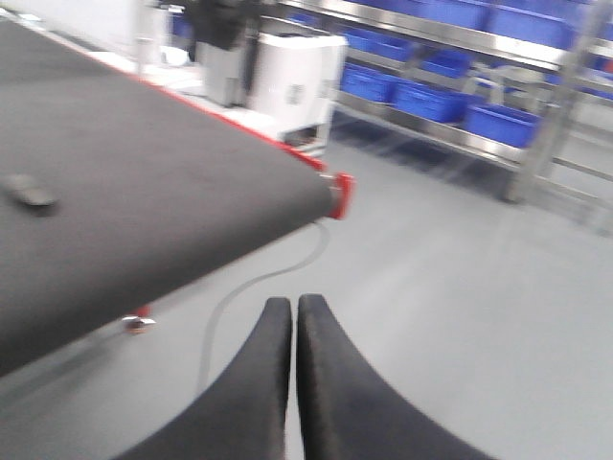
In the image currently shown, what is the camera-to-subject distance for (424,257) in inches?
87.55

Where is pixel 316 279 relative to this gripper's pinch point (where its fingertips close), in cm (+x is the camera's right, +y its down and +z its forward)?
(8.3, 25.8, 181.4)

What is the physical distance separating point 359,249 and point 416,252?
0.925ft

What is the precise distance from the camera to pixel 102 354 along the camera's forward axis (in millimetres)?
1433

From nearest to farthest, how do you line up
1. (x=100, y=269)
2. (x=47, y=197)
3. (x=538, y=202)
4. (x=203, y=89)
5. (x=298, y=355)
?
1. (x=298, y=355)
2. (x=100, y=269)
3. (x=47, y=197)
4. (x=203, y=89)
5. (x=538, y=202)

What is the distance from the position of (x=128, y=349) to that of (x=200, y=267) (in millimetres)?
1015

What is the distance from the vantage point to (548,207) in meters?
2.993

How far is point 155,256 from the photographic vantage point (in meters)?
0.594

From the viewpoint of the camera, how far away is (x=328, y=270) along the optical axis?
200.4 cm

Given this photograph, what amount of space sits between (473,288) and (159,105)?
154.1 centimetres

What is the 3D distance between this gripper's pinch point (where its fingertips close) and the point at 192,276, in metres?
0.480

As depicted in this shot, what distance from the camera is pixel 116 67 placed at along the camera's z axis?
1.359 meters

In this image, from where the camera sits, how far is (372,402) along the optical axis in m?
0.072

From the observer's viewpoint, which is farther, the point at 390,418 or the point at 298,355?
the point at 298,355

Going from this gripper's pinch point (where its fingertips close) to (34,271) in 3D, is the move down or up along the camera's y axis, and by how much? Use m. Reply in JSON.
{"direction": "down", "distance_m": 0.039}

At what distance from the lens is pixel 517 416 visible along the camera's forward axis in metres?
1.458

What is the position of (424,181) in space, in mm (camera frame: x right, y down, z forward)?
(830, -176, 3067)

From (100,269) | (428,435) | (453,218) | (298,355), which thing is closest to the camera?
(428,435)

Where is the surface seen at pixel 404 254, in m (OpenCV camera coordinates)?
(0.507, 0.213, 2.216)

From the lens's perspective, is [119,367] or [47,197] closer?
[47,197]

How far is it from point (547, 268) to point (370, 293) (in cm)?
99.8

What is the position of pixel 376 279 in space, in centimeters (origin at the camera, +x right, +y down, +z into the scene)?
(34.0, 29.7, 199.9)

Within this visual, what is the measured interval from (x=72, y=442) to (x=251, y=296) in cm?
75.4

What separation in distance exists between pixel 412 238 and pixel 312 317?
2.345 metres

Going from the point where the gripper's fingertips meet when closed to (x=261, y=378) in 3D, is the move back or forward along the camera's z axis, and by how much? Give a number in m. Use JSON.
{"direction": "back", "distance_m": 0.041}

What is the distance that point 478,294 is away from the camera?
201.5 centimetres

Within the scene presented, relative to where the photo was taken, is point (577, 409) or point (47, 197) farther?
point (577, 409)
